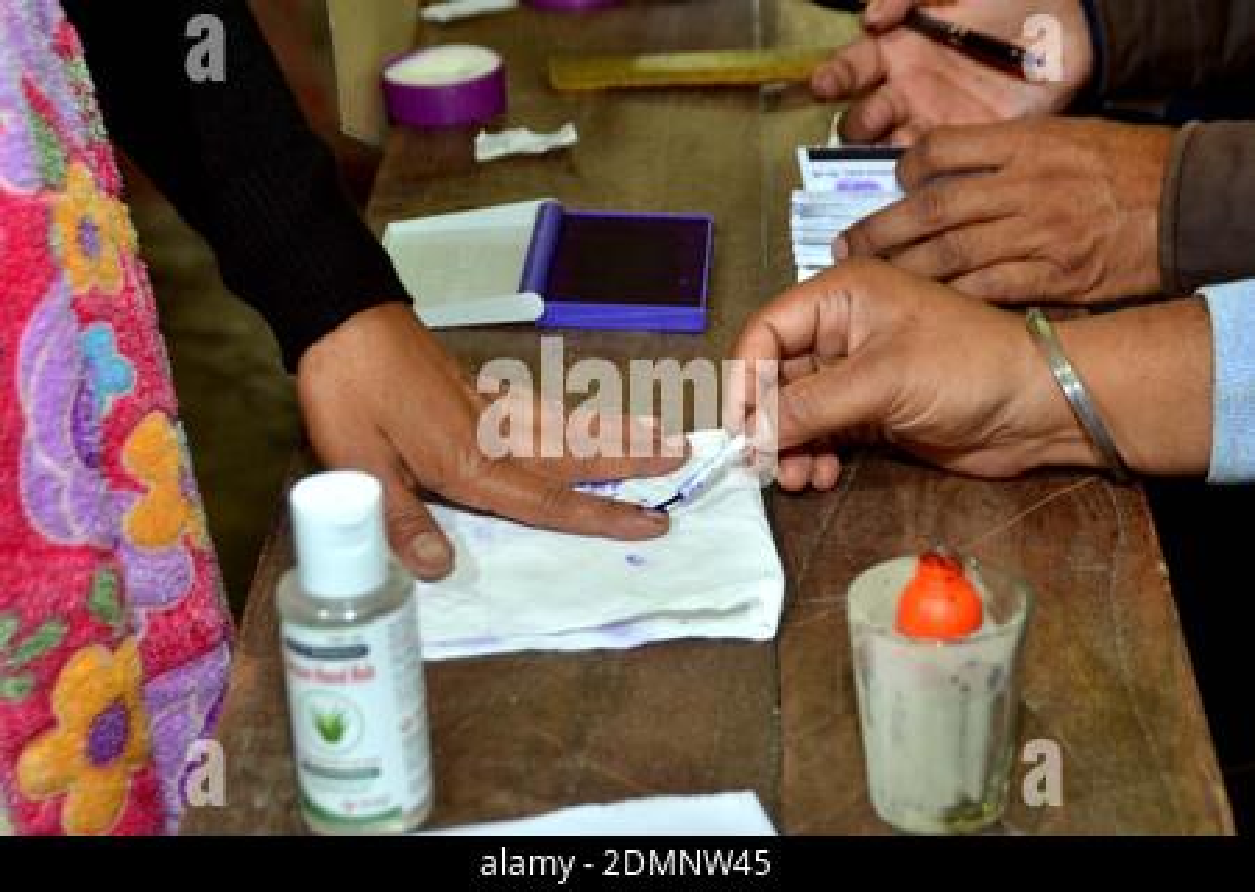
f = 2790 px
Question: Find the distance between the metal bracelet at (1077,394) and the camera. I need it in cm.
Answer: About 100.6 cm.

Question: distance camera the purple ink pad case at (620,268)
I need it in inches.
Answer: About 46.5 in.

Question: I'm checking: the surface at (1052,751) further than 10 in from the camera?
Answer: Yep.

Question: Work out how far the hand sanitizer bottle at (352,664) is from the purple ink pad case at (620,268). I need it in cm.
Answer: About 40.1 cm.

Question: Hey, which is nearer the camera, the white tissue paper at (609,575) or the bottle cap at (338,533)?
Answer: The bottle cap.

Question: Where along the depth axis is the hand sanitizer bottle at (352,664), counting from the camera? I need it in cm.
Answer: About 81.2 cm.

